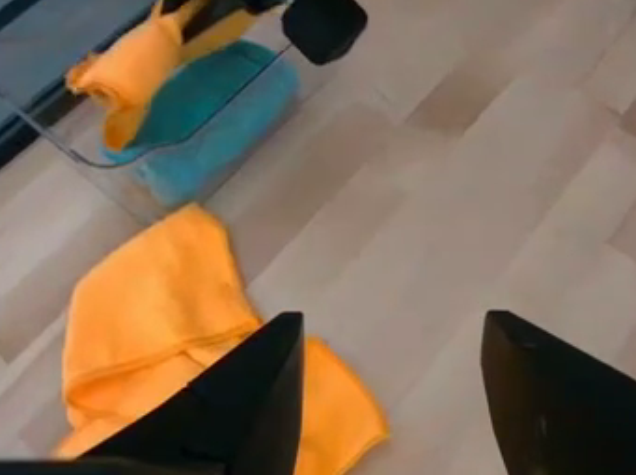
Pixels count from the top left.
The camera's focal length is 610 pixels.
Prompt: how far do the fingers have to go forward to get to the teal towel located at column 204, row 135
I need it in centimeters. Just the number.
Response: 33.9

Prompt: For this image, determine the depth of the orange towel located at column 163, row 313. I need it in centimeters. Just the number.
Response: 41.6

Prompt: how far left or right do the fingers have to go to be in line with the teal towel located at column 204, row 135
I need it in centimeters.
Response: left by 10.6

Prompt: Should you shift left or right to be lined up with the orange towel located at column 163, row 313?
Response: left

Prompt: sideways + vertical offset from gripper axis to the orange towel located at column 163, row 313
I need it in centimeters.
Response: left by 13.0, then down by 13.2

